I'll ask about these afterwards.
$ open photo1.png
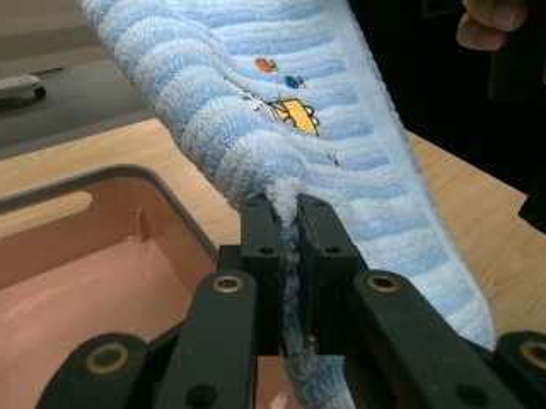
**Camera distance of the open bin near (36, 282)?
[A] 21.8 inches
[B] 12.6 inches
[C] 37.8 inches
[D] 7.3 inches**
B

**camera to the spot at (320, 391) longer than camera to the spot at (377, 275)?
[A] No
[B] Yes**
B

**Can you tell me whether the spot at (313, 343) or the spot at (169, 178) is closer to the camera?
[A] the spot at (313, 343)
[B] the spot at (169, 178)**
A

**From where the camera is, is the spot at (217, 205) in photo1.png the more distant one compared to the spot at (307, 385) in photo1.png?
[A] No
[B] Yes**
B

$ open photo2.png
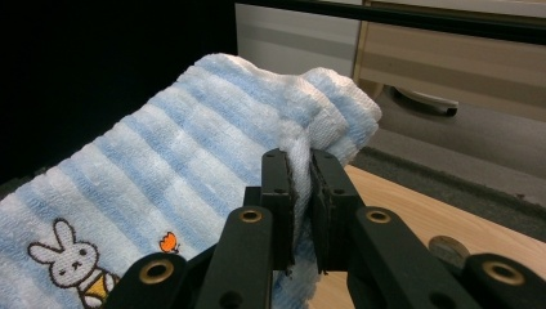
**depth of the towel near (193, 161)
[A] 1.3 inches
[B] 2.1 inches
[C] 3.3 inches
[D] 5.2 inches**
D

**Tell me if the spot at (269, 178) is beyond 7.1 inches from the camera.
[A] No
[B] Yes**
A

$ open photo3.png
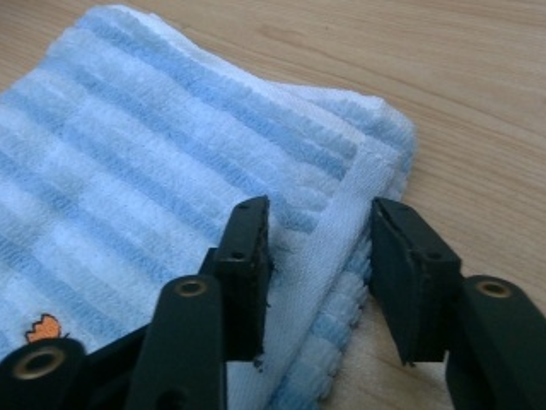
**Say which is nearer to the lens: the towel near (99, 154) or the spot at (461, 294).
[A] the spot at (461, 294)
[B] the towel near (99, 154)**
A

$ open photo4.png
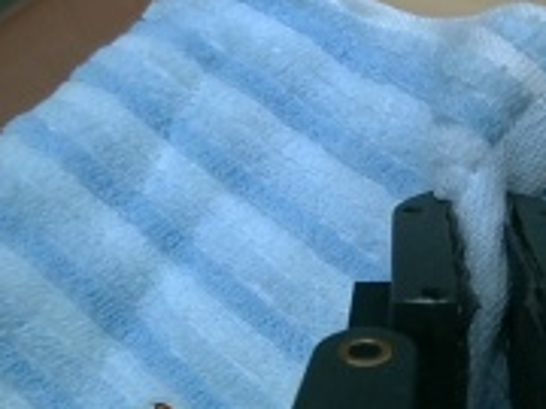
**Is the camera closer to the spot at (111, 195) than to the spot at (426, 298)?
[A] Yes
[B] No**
B

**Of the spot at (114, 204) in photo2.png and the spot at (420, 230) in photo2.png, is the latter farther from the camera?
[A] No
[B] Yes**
B

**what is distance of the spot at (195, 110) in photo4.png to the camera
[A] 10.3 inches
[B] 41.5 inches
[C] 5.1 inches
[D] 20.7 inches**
C

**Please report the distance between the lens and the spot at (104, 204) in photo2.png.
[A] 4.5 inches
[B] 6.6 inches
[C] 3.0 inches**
A

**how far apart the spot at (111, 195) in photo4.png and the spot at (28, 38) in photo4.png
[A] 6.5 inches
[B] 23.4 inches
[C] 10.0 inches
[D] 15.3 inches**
A

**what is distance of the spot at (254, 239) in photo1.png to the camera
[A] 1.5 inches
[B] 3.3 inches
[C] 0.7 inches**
B

